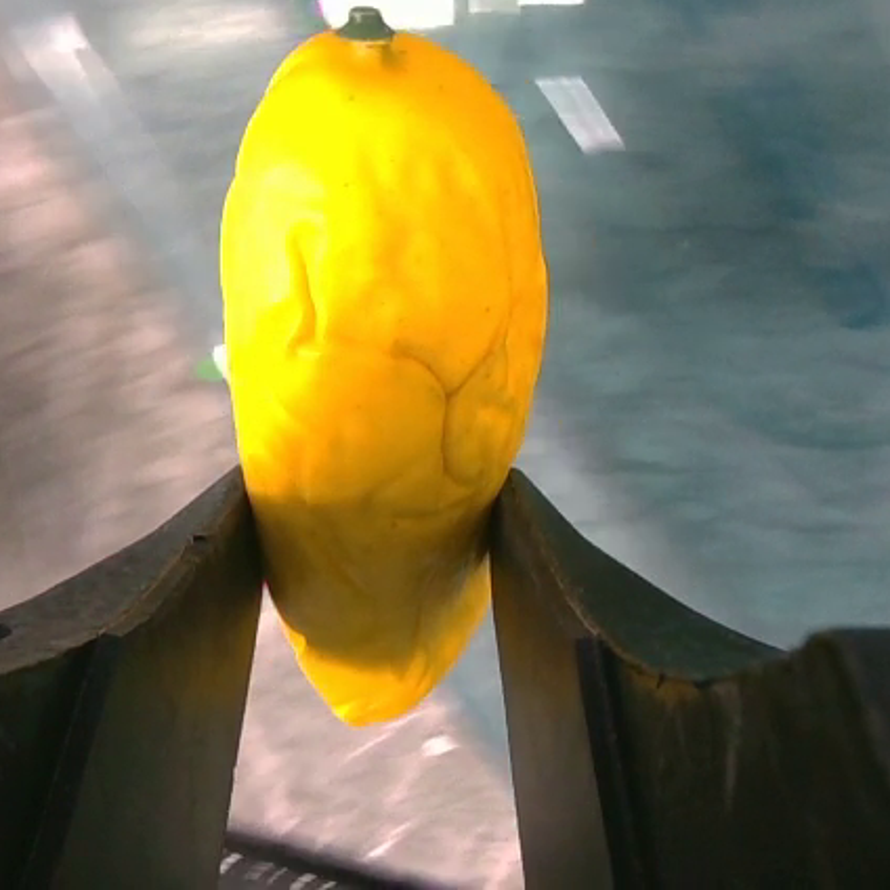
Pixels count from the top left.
width across the yellow lemon located at (387, 282):
1.7 inches.
range to the yellow lemon located at (387, 282):
3.8 inches.
